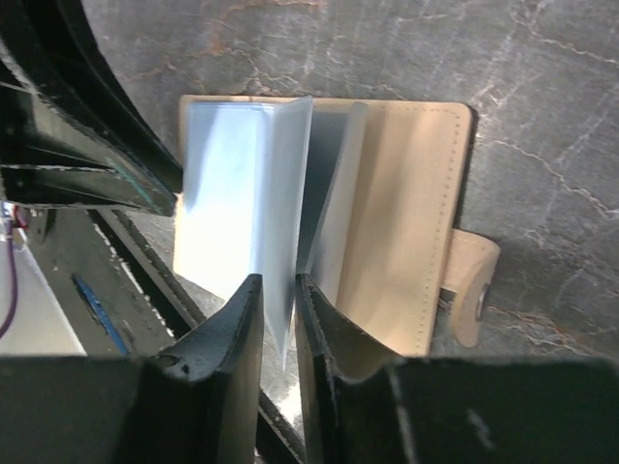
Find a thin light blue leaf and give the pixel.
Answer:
(292, 222)

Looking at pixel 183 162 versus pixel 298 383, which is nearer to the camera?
pixel 298 383

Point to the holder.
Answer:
[401,214]

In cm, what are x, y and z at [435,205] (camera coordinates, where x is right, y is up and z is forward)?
(4.3, 0.9, 14.6)

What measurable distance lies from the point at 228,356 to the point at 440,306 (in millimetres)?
99

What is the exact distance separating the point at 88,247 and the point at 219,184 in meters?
0.187

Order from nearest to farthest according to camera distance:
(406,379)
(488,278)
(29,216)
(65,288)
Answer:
(406,379) → (488,278) → (65,288) → (29,216)

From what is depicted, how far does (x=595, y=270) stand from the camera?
0.403 ft

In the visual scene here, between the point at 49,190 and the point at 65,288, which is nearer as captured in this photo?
the point at 49,190

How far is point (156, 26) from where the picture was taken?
242 mm

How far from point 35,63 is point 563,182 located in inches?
7.51

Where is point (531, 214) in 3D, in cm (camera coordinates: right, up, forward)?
(6.7, 0.5, 13.1)

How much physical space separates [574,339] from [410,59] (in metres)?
0.104

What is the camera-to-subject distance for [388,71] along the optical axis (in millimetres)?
155

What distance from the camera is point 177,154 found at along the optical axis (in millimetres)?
242

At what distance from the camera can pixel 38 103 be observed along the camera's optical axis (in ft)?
0.568

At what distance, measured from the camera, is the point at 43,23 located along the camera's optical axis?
0.171 m

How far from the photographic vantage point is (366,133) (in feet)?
0.530

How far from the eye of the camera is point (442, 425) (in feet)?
0.101
